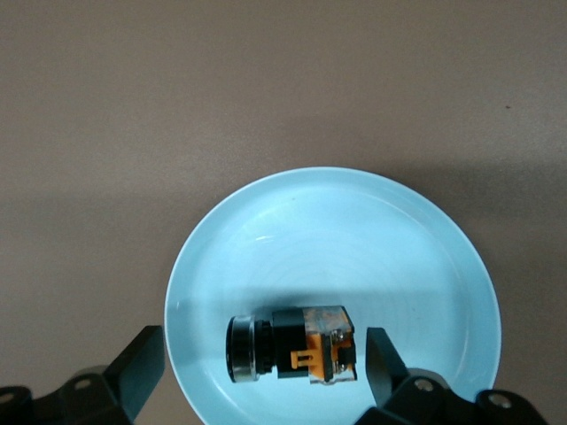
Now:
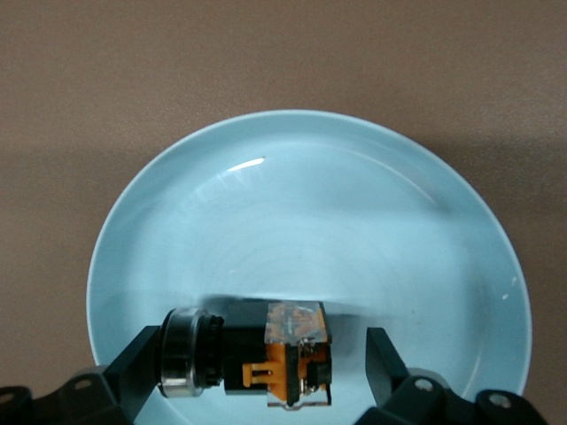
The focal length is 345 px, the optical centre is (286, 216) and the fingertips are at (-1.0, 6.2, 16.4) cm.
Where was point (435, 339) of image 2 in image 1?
[431, 330]
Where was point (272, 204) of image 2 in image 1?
[301, 233]
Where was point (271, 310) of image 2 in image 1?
[306, 314]
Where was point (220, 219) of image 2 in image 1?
[262, 246]
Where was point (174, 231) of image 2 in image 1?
[227, 257]
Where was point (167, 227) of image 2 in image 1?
[222, 255]
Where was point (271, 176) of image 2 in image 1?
[300, 213]
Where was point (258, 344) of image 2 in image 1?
[300, 337]
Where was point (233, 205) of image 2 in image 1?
[271, 236]
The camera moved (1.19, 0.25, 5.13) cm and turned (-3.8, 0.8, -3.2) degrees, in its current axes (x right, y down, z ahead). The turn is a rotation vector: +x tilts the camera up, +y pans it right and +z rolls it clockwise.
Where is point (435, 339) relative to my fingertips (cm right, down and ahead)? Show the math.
Same point in image 1: (431, 330)
Lens distortion: small
Corrected for the turn = (431, 330) rotated by (3.8, -0.8, 3.2) degrees = (417, 312)
Shift in y = 312 − 339 = -27 px
Pixels from centre = 312 − 216 = 96 px
Depth = (focal length × move down − pixels from centre × move ahead) / shift = (345 × 0.25 − 96 × 5.13) / (-27) = (86.25 − 492.48) / (-27) = -406.23 / (-27) = 15.0 cm
Right of the camera = (x − centre x) × depth / focal length = (435 − 286) × 15.0 / 345 = 6.5 cm
Down from the camera = (y − centre y) × depth / focal length = (339 − 216) × 15.0 / 345 = 5.3 cm
From the fingertips = (right, down, depth) − fingertips = (6.5, 5.3, 15.0) − (-1.0, 6.2, 16.4) = (7.5, -0.9, -1.4) cm
Is that point where the fingertips would close? no
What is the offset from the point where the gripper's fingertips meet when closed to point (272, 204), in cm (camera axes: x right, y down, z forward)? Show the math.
Same point in image 1: (301, 233)
Lens distortion: small
Corrected for the turn = (301, 233) rotated by (3.8, -0.8, 3.2) degrees = (296, 211)
Shift in x = 296 − 272 = 24 px
Pixels from centre = 296 − 286 = 10 px
Depth = (focal length × move right − pixels from centre × move ahead) / shift = (345 × 1.19 − 10 × 5.13) / 24 = (410.55 − 51.3) / 24 = 359.25 / 24 = 15.0 cm
Right of the camera = (x − centre x) × depth / focal length = (272 − 286) × 15.0 / 345 = -0.6 cm
Down from the camera = (y − centre y) × depth / focal length = (204 − 216) × 15.0 / 345 = -0.5 cm
From the fingertips = (right, down, depth) − fingertips = (-0.6, -0.5, 15.0) − (-1.0, 6.2, 16.4) = (0.4, -6.7, -1.4) cm
Is that point where the fingertips would close? no
